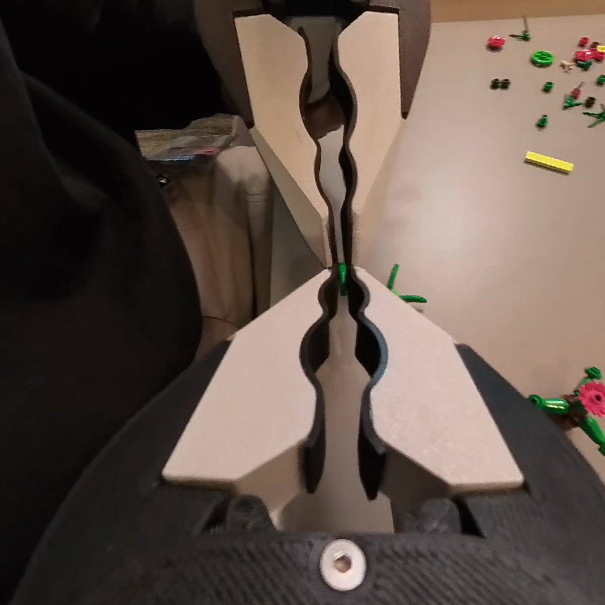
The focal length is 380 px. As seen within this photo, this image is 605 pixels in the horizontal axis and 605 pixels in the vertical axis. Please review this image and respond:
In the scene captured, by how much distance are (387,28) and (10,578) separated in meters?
0.261

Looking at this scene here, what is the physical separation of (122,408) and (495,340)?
0.196 m

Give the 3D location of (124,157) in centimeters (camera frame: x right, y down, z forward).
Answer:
(-11.6, -9.6, 26.8)

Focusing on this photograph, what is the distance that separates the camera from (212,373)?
88mm

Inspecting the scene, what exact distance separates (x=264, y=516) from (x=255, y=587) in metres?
0.011

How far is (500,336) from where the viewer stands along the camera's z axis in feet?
0.667

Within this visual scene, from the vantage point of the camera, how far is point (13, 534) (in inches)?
6.23

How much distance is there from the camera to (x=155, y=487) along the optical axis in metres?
0.066

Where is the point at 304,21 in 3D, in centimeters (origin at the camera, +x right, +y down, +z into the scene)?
(0.2, -12.0, 16.4)

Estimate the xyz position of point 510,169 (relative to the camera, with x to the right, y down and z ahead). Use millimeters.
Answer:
(152, -96, 259)

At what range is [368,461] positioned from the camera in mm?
75

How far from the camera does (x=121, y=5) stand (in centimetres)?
26.8

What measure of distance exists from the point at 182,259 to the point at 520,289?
0.212 m

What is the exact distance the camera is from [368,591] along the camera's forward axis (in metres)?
0.047

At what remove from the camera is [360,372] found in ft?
0.675

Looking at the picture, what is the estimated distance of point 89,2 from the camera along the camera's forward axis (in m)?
0.275
